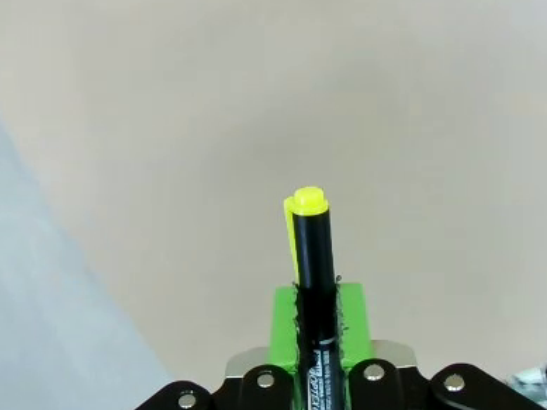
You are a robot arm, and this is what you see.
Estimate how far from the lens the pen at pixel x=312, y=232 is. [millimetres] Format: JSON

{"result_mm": 132}

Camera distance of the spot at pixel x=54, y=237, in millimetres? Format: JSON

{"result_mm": 1251}

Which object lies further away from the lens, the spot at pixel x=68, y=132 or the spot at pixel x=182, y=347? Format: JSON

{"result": "spot at pixel x=182, y=347"}

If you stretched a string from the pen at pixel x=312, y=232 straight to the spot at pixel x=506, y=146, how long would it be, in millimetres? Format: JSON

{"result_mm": 214}

